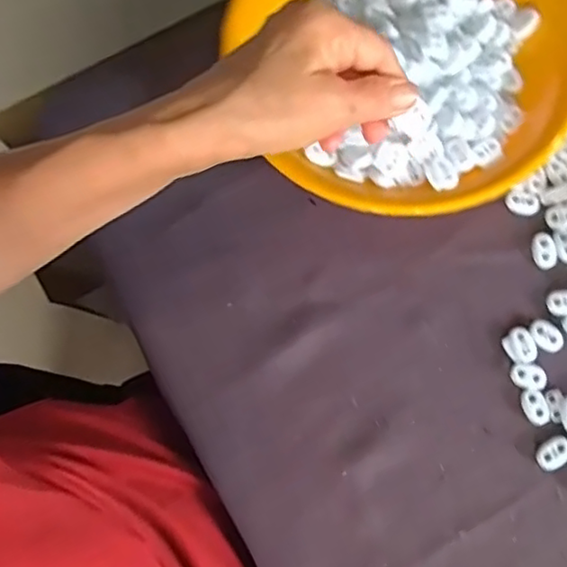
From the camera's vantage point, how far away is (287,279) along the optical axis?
1.368ft

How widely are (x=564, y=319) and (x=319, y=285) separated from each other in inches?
6.45

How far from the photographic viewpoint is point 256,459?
1.256ft

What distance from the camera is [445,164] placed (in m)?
0.39

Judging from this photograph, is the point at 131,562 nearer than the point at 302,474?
Yes

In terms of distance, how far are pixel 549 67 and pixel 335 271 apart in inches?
8.03

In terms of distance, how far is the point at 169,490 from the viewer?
0.39 meters

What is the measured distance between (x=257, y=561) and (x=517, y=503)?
164 mm

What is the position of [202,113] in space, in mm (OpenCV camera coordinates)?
(-34, -75, 293)

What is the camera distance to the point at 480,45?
426mm

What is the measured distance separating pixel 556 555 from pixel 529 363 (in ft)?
0.39

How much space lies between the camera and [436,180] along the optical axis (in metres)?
0.39

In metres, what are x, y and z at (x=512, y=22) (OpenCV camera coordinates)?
(0.166, -0.187, 0.433)

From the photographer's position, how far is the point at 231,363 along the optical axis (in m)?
0.41

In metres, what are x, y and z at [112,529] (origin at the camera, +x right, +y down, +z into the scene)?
(-0.083, 0.123, 0.312)

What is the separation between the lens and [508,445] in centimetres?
35.8

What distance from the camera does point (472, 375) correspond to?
373 millimetres

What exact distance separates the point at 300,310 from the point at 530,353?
0.15 metres

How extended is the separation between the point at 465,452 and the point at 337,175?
196 mm
